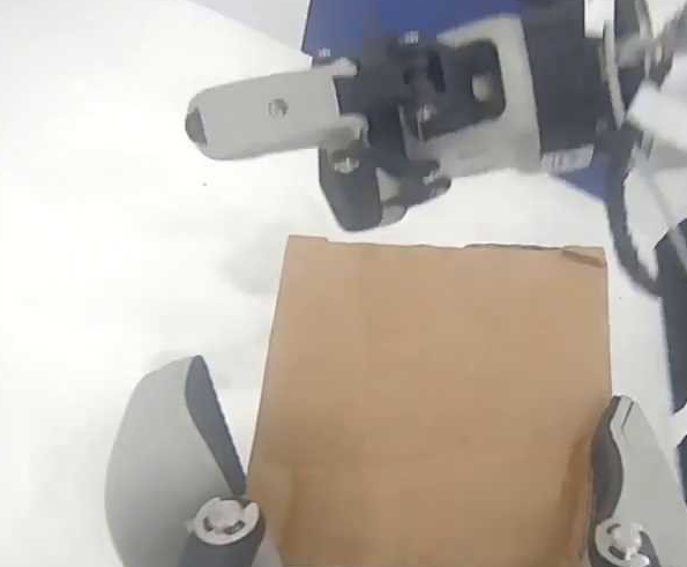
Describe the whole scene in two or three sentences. A brown cardboard object lies on a white surface, with a grey gripper finger on either side of it at the bottom of the view. Another grey and black robot arm reaches in from the upper right, above the cardboard. Part of something blue shows behind that arm.
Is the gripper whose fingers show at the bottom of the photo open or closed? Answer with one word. Open
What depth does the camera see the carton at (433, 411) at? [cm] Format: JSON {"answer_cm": 12.1}
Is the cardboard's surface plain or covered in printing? It is plain brown with no clear printing on it.
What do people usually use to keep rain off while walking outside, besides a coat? An umbrella
